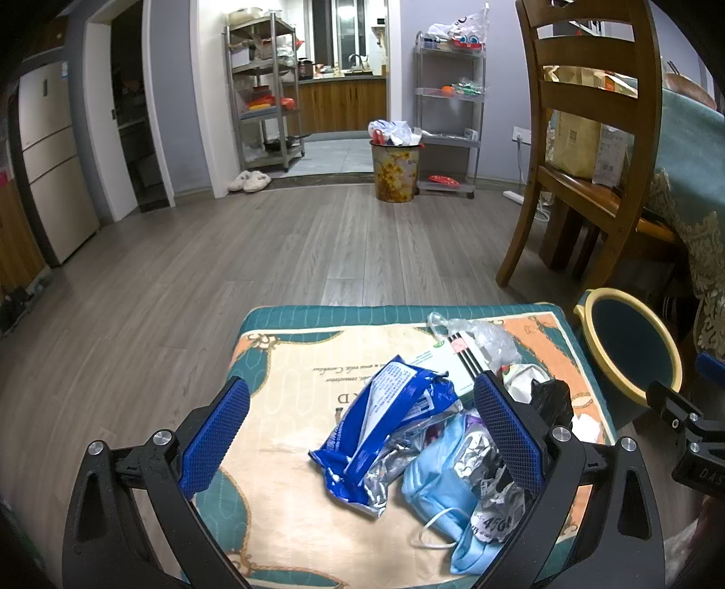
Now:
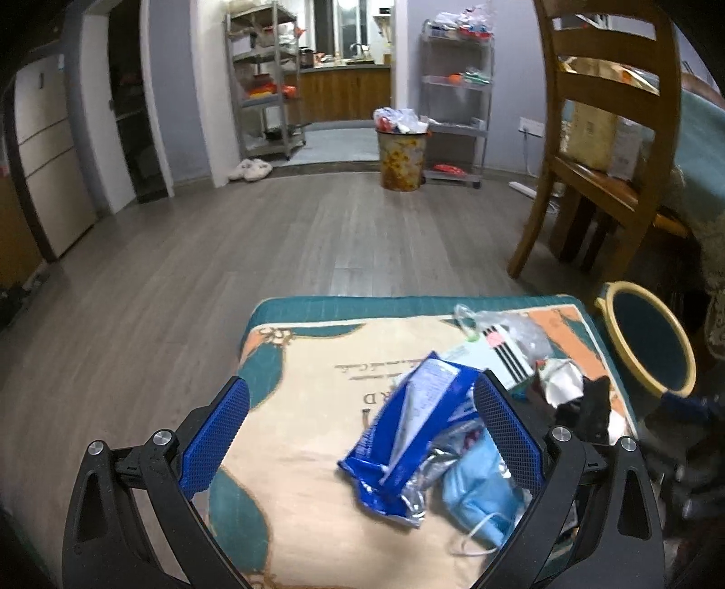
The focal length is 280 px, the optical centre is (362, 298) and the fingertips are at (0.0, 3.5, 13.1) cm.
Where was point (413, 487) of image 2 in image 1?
[376, 479]
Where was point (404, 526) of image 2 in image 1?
[367, 515]
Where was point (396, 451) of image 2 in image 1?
[359, 444]
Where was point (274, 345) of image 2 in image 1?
[260, 350]
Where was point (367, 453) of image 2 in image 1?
[336, 446]
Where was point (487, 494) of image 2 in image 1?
[443, 489]
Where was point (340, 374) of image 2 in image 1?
[318, 376]
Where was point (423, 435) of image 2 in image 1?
[380, 430]
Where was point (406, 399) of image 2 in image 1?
[369, 398]
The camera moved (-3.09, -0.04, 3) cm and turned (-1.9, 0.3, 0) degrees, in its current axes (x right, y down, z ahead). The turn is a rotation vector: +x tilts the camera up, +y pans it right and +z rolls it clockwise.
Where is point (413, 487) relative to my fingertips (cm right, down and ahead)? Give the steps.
In image 1: (376, 479)
Lens distortion: too large to triangulate
Depth ≈ 18.8 cm
Right of the camera ≈ 4.1 cm
Down from the camera ≈ 15.5 cm
From the fingertips = (right, down, depth) - fingertips = (4.1, 15.5, 18.8) - (0.0, 3.5, 13.1) = (4.1, 12.0, 5.7) cm
Between the fingers? no
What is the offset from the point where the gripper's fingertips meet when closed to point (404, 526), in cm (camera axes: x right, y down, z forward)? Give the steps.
In image 1: (367, 515)
Lens distortion: too large to triangulate
Depth ≈ 17.9 cm
Right of the camera ≈ 3.6 cm
Down from the camera ≈ 19.7 cm
From the fingertips = (right, down, depth) - fingertips = (3.6, 19.7, 17.9) - (0.0, 3.5, 13.1) = (3.6, 16.2, 4.8) cm
Between the fingers? no
